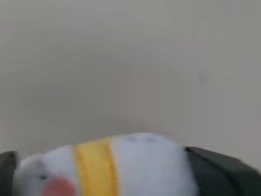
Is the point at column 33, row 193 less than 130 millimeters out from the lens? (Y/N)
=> Y
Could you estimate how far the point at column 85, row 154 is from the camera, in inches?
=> 3.5 inches
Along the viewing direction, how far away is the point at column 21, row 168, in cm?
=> 8.8 centimeters
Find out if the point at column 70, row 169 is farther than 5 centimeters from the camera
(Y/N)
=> Y
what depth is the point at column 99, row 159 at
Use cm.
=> 8.8 centimeters
